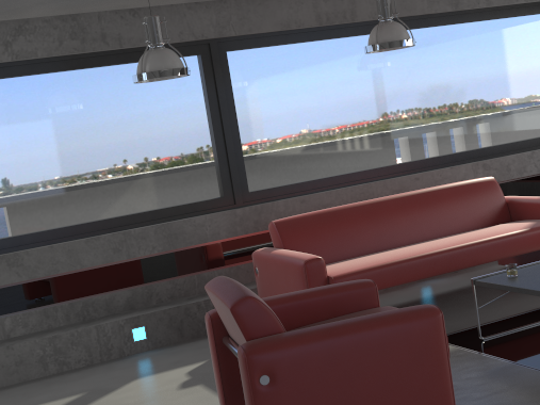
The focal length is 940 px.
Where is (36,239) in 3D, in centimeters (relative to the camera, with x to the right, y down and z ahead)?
(-189, 30, 777)

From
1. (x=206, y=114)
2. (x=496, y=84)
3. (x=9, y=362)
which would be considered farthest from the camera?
(x=496, y=84)

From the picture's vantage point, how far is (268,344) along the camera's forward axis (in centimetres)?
448

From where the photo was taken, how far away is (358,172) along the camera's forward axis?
8.91m

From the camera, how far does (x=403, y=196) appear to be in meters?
8.14

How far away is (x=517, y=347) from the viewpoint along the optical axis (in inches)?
239

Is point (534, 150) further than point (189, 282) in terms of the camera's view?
Yes

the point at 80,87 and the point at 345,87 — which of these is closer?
the point at 80,87

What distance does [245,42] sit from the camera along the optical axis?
8441 millimetres

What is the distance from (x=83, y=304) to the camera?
25.7 ft

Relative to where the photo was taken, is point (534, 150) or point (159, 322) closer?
point (159, 322)

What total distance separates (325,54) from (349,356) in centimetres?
477

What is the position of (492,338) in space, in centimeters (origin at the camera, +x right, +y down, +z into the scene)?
(153, 93, 640)

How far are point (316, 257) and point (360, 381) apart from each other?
7.78 ft

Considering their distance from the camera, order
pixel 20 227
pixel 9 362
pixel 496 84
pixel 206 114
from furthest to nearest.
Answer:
pixel 496 84
pixel 206 114
pixel 20 227
pixel 9 362

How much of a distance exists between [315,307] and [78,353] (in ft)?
8.94

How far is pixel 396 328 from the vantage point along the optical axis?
459 centimetres

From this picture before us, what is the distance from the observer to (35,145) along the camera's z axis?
7804 millimetres

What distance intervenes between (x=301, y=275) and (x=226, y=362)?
1567mm

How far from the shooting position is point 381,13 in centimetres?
705

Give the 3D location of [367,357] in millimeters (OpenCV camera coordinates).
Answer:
(476, 753, 4555)

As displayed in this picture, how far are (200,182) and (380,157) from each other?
184 cm

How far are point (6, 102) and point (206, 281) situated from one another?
222 cm
